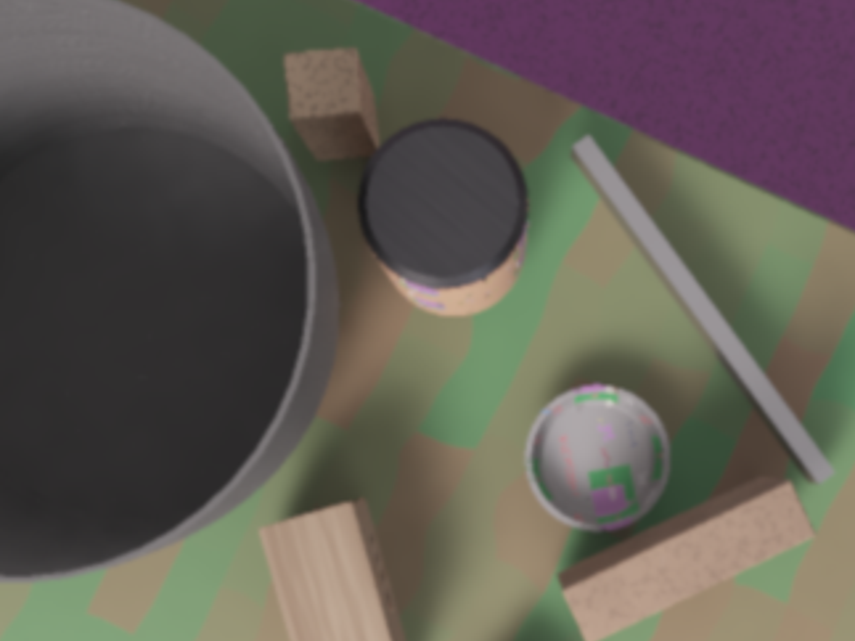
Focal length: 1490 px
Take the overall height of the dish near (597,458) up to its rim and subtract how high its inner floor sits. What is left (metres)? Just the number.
0.014

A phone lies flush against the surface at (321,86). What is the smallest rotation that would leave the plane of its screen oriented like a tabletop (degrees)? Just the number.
0

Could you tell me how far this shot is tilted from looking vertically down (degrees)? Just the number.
6

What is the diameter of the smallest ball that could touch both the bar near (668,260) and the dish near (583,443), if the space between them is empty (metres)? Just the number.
0.040

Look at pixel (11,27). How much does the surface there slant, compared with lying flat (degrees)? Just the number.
89

